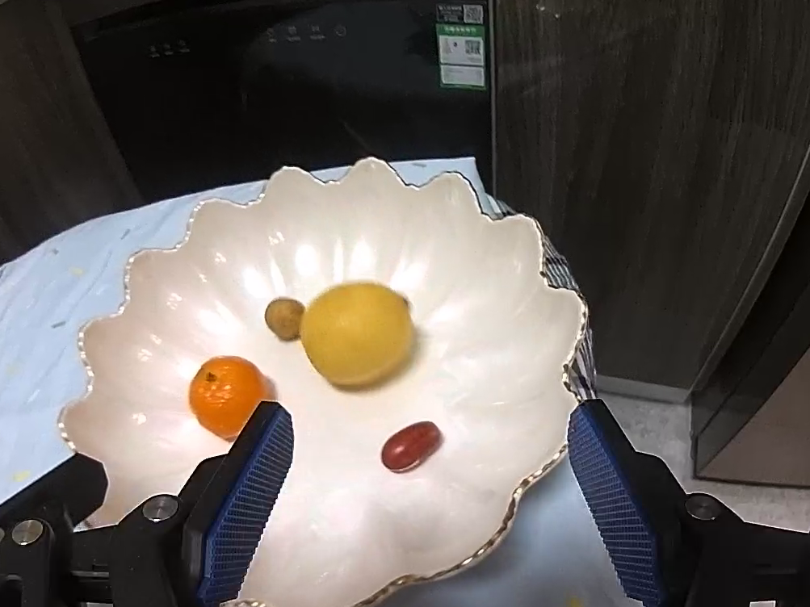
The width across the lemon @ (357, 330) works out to 6 centimeters.
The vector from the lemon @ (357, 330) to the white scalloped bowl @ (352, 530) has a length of 10 centimeters.
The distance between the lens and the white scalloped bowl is 22 centimeters.
